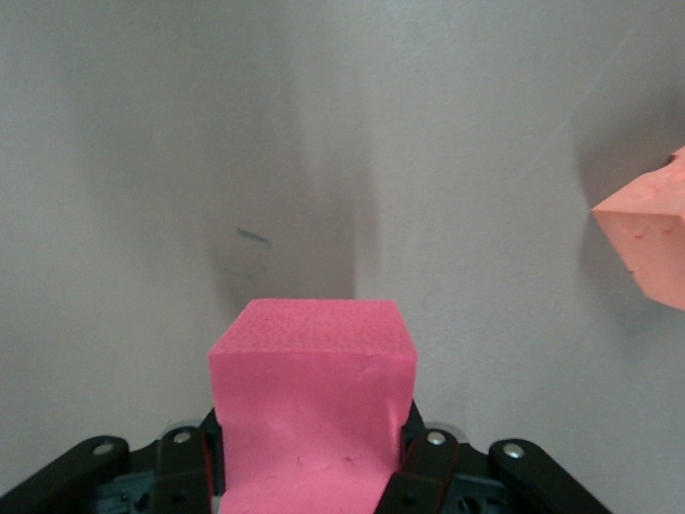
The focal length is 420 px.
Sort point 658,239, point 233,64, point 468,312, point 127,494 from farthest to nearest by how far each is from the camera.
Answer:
point 468,312
point 233,64
point 658,239
point 127,494

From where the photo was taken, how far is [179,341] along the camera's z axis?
0.759ft

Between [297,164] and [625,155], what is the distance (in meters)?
0.169

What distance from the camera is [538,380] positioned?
232 mm

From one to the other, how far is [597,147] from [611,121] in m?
0.014

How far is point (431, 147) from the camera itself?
21.2 cm

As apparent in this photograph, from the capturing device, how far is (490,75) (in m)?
0.205

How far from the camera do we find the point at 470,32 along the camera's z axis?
0.663ft

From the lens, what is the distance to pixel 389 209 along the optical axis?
0.217 m

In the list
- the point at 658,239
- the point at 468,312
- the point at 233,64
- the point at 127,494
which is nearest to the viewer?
the point at 127,494

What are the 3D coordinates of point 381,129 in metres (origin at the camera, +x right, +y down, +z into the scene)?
(0.018, -0.067, 0.211)

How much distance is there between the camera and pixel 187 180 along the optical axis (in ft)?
0.709

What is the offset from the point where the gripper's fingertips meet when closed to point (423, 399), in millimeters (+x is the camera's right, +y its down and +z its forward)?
(54, 16, 71)

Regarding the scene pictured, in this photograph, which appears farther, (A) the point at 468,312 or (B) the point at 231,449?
(A) the point at 468,312

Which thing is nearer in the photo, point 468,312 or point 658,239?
point 658,239

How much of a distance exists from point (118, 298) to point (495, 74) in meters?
0.231

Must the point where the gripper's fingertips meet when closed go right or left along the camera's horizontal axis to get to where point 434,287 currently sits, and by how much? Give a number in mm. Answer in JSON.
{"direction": "right", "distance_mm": 58}

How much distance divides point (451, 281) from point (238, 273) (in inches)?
4.53

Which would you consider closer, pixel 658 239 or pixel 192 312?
pixel 658 239

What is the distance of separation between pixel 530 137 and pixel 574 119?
2.3 cm

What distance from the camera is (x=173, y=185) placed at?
8.53 inches

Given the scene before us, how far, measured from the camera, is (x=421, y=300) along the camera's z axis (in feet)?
0.740

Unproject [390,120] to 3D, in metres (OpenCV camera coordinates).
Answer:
(0.022, -0.071, 0.210)

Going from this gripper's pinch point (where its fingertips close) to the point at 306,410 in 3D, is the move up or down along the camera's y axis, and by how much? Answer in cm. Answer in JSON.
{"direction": "up", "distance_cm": 1.9}

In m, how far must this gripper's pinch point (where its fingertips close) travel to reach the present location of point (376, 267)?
0.087

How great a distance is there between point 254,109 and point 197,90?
3.0cm

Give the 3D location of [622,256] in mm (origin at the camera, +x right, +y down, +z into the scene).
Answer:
(145, -3, 216)
